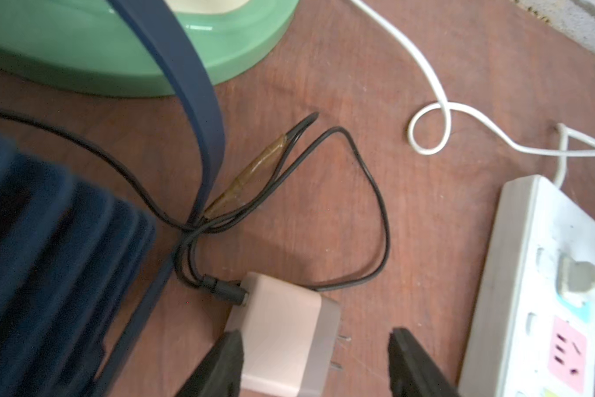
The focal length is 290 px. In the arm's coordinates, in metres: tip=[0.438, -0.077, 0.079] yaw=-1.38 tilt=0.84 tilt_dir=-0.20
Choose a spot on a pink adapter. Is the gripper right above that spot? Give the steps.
Pink adapter: pixel (286, 338)
Going straight down, the gripper lands at: (285, 316)
Error right in the image ≈ 0.000 m
Error up in the image ≈ -0.008 m
Image right, in the arm's axes = (cos(yaw), sin(yaw)) = (cos(-1.38), sin(-1.38)) = (0.190, -0.982)
Image up, in the arm's axes = (-sin(yaw), cos(yaw)) = (0.982, 0.190)
Move = error right × image right + error up × image up = 0.000 × (0.190, -0.982) + (-0.008) × (0.982, 0.190) = (-0.008, -0.002) m
Target = tip + move = (0.438, -0.077) + (-0.008, -0.002) = (0.430, -0.079) m
Length of the move = √((-0.008)² + (-0.002)²) = 0.008 m
Lined up (within 0.02 m)? 0.008 < 0.02, so yes
